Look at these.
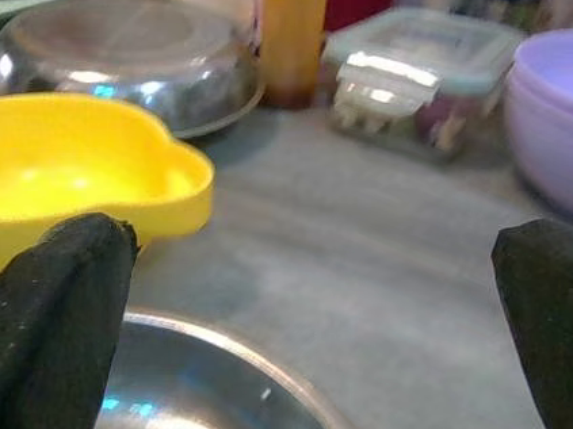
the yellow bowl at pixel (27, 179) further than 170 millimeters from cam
yep
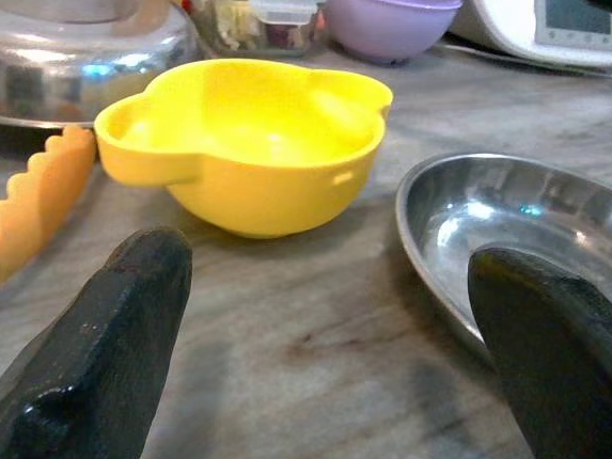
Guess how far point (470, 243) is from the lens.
206 millimeters
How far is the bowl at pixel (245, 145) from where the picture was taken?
235 millimeters
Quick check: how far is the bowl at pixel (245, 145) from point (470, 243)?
126 millimeters
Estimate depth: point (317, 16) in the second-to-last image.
368 millimeters
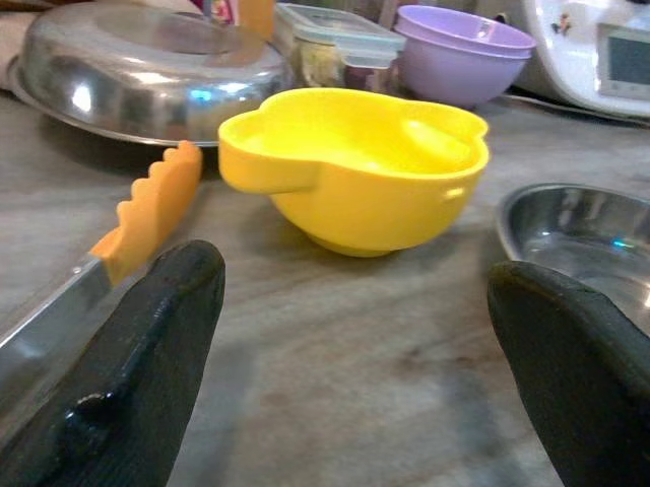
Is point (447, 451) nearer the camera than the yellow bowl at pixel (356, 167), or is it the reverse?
point (447, 451)
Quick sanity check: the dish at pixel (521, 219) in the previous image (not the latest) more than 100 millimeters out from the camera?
yep
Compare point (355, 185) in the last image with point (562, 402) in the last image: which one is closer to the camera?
point (562, 402) in the last image
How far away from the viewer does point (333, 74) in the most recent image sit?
361 millimeters
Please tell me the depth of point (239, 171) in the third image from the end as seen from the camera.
306 millimeters
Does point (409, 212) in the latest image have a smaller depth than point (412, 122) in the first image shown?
yep
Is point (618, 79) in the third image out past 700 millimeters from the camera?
nope
